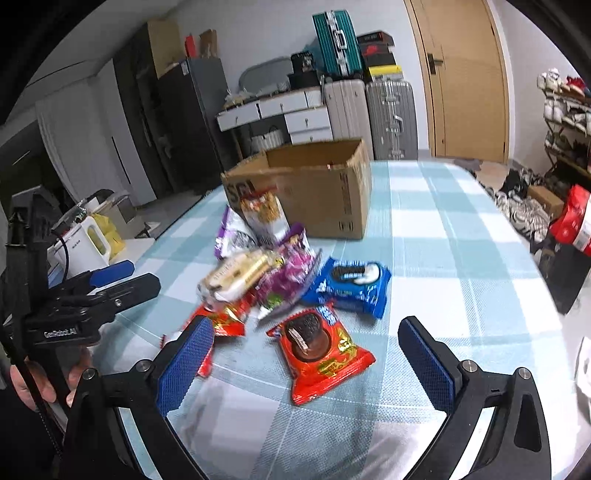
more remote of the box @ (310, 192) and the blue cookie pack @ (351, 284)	the box
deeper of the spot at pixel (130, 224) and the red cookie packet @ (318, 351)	the spot at pixel (130, 224)
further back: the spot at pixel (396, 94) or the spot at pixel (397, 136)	the spot at pixel (397, 136)
